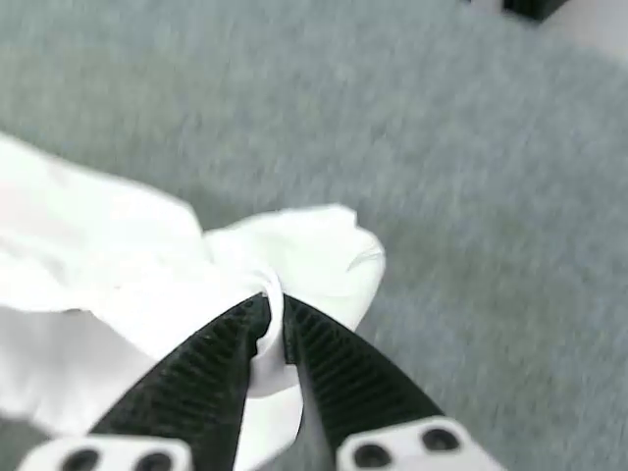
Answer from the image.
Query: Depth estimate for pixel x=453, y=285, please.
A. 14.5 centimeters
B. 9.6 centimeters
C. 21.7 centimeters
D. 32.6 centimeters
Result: D
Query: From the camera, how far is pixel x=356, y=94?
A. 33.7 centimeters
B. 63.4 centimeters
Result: A
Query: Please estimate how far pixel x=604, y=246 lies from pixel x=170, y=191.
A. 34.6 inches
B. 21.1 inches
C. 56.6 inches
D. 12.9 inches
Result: D
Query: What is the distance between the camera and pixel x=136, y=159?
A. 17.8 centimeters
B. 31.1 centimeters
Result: B
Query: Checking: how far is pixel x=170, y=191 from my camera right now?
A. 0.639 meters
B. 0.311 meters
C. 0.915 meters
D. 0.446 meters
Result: B
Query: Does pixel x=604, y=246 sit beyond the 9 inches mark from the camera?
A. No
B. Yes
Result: B
